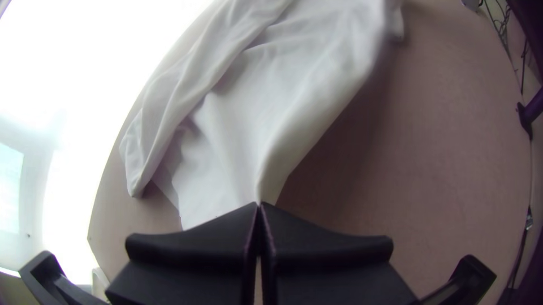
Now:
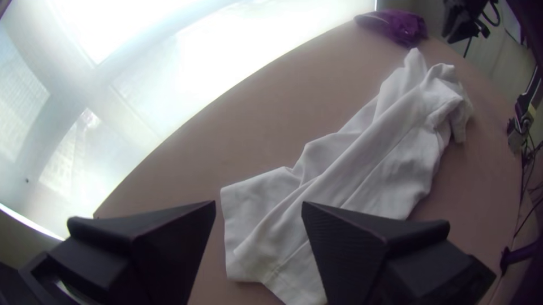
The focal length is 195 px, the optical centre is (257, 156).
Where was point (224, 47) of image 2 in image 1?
[144, 42]
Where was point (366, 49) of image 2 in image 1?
out of view
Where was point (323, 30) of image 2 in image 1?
out of view
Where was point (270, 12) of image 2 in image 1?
out of view
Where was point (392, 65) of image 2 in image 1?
out of view
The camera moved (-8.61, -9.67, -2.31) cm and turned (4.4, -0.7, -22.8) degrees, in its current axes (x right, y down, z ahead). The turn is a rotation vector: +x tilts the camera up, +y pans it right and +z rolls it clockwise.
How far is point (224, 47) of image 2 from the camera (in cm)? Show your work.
In image 1: (144, 42)
Lens distortion: too large to triangulate
Estimated depth ≈ 49.0 cm
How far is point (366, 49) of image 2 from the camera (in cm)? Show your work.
In image 1: out of view, so can't triangulate
Estimated depth ≈ 40.3 cm
